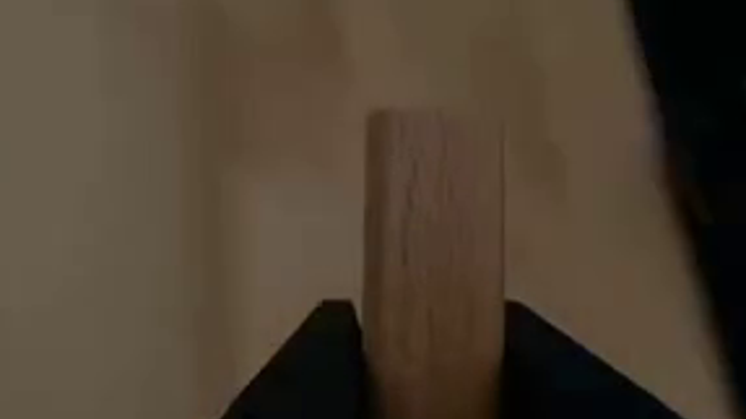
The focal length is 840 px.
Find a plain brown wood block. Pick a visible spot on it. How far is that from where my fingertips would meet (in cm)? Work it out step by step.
Where the fingertips would meet: pixel (427, 348), depth ≈ 11.0 cm
Plain brown wood block: pixel (432, 245), depth ≈ 8.7 cm
Ahead = object depth - fingertip depth = 8.7 - 11.0 = -2.3 cm
Right of the fingertips ≈ -0.1 cm
Down from the fingertips ≈ -1.4 cm
Total distance = √(ahead² + right² + down²) = √((-2.3)² + (-0.1)² + (-1.4)²) = 2.7 cm
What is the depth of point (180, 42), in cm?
29.4
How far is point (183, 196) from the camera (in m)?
0.273
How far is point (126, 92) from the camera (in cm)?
27.8
